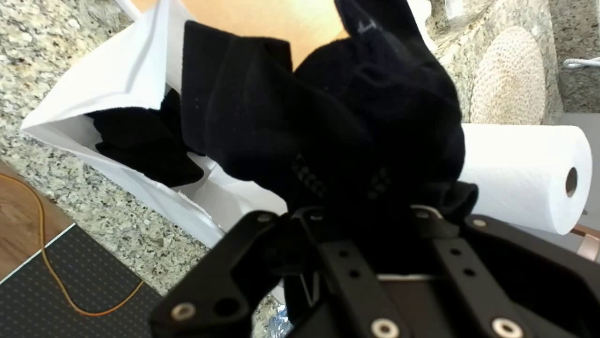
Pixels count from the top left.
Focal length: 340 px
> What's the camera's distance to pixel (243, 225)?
4.7 in
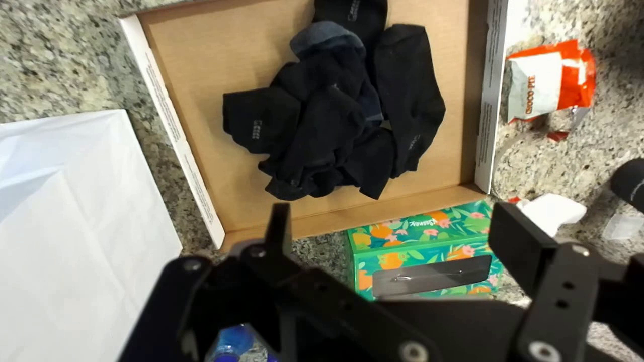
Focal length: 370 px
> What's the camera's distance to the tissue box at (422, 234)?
20.5 in
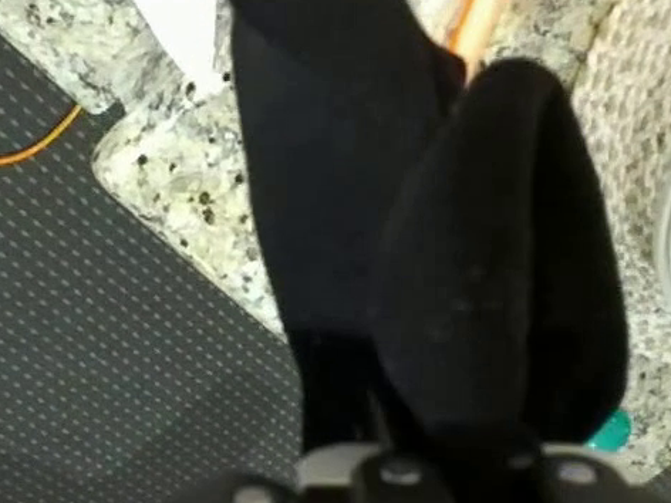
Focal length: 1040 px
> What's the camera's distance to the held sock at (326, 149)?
6.3 in
